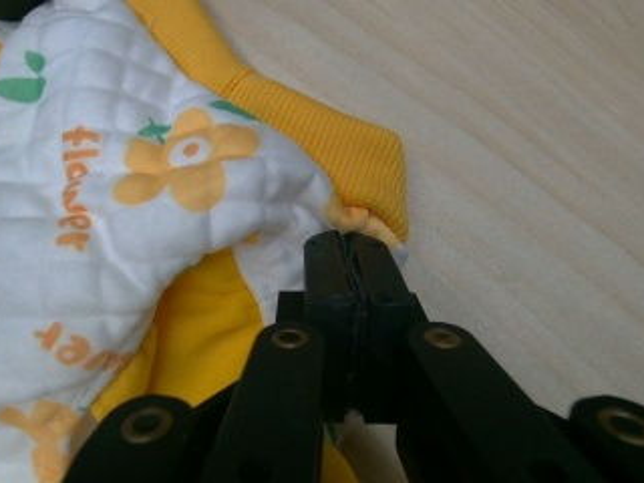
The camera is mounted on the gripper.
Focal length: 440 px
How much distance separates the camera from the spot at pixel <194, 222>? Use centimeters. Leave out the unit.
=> 8.4
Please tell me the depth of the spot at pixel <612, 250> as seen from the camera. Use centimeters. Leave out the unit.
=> 12.0
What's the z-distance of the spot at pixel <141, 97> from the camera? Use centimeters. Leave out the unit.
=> 10.1
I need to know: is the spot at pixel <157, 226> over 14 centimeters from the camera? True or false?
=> False
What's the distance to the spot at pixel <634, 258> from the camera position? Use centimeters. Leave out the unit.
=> 12.0
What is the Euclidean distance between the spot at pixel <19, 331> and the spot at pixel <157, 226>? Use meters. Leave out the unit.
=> 0.033
